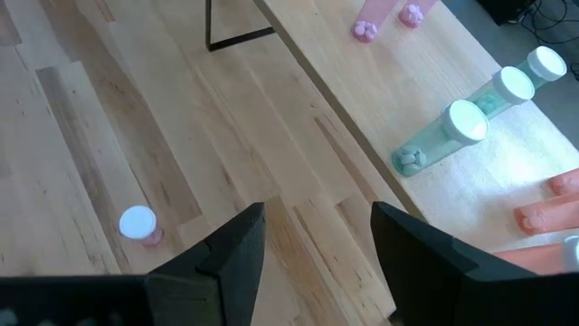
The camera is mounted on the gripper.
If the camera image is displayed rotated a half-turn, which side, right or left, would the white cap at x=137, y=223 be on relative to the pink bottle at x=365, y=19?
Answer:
Right.
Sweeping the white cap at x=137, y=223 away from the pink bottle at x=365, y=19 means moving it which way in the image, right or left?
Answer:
Left.
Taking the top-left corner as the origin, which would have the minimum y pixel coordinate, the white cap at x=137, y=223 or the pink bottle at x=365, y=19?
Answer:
The pink bottle.
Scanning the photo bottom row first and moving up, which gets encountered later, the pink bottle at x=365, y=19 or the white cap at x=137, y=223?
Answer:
The pink bottle.
